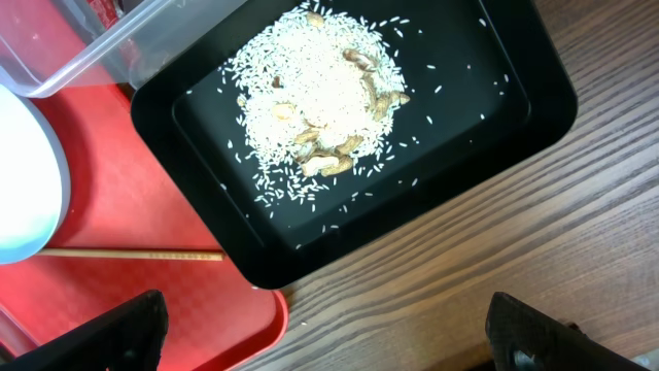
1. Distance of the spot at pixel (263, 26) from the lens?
250 mm
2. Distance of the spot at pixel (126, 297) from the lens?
338 mm
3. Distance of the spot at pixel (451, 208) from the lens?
280 mm
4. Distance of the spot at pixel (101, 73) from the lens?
201 mm
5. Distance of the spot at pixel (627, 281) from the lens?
281 mm
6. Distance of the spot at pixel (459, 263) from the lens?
292 mm
